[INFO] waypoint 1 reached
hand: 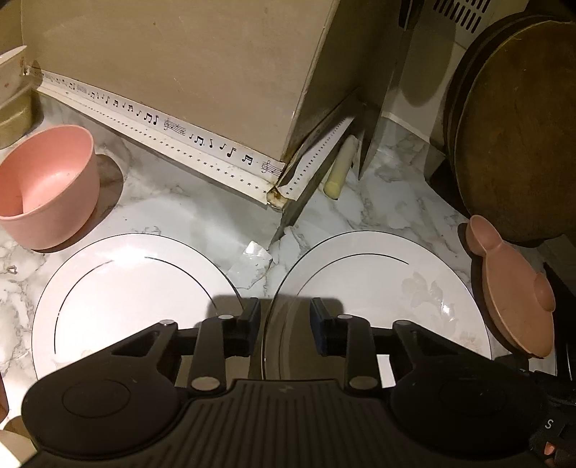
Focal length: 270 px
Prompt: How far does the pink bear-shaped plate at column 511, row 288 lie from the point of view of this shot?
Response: 27.3 centimeters.

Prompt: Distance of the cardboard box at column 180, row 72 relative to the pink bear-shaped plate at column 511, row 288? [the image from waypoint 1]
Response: 44.7 centimeters.

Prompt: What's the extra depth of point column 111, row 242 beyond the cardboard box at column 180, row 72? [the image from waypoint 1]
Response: 2.7 centimeters.

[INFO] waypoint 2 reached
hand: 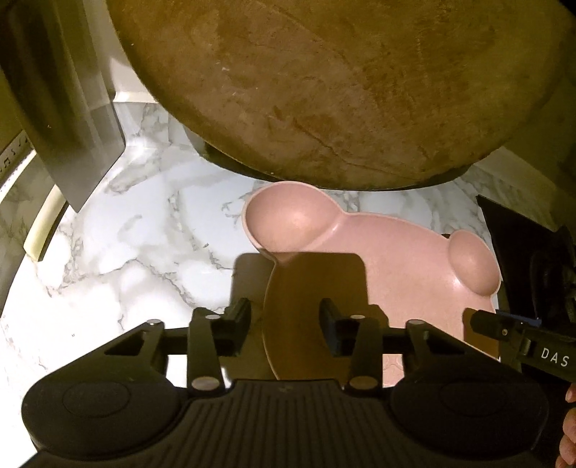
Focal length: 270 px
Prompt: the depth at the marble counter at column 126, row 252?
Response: 17.7 centimeters.

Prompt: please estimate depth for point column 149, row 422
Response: 4.2 centimeters.

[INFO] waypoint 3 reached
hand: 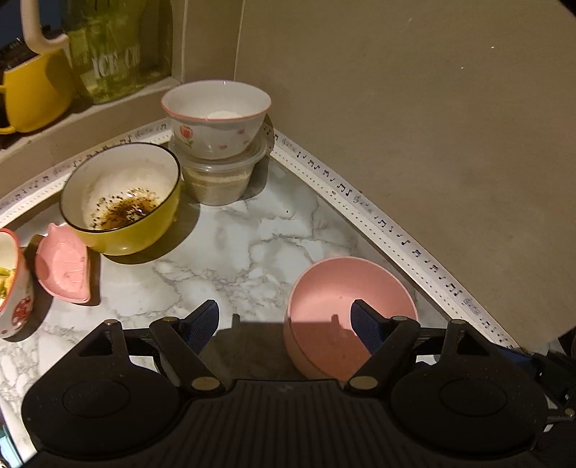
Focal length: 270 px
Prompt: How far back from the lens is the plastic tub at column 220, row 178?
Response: 28.0 centimeters.

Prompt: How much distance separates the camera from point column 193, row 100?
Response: 25.1 centimeters.

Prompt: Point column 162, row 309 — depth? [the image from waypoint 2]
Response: 16.1 centimeters.

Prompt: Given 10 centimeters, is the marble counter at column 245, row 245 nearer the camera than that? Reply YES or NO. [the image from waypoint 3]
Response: NO.

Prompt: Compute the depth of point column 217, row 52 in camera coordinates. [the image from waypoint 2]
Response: 12.2 centimeters.

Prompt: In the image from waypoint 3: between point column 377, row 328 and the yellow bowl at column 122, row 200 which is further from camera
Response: The yellow bowl at column 122, row 200.

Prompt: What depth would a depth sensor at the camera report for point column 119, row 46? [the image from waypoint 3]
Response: 18.7 centimeters.

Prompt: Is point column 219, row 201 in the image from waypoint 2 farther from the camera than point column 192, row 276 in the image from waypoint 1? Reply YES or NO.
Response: YES.

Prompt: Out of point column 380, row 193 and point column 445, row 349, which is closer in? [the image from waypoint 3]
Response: Point column 445, row 349.

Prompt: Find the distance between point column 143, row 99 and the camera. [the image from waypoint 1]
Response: 17.6 centimeters.

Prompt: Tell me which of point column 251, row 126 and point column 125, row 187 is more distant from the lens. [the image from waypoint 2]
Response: Point column 125, row 187.

